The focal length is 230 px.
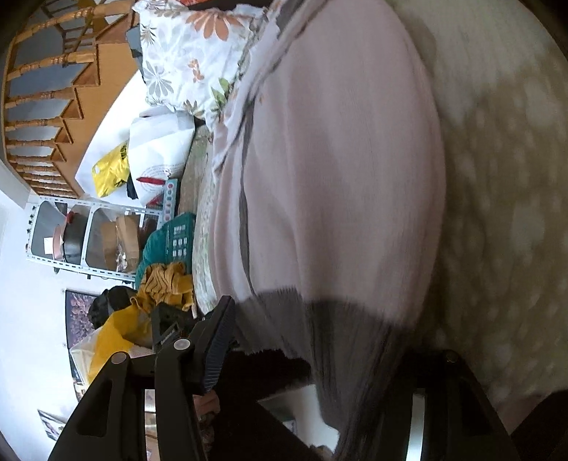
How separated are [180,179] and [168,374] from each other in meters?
1.010

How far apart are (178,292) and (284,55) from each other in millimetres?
687

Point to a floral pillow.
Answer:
[191, 51]

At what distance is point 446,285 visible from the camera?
60 mm

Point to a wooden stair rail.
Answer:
(50, 61)

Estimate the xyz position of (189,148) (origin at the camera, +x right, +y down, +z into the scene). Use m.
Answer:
(-0.420, -0.369, 0.902)

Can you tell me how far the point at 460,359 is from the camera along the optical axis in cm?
5.3

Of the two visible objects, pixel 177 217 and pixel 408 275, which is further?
pixel 177 217

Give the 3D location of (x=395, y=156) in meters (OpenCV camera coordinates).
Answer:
(0.040, -0.027, 0.071)

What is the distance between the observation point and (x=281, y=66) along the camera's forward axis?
192 mm

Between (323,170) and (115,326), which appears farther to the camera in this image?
(115,326)

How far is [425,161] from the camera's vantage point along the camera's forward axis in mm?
61

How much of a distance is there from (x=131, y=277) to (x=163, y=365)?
1.234m

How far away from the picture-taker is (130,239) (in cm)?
99.8

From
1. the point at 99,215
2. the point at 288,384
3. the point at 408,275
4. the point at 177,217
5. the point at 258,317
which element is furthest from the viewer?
the point at 99,215

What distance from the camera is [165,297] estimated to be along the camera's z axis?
687 mm

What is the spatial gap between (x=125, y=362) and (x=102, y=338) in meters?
0.740

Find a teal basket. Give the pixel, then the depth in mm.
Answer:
[169,242], 794 mm

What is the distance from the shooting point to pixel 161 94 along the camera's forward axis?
608mm

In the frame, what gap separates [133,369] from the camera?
0.195 ft
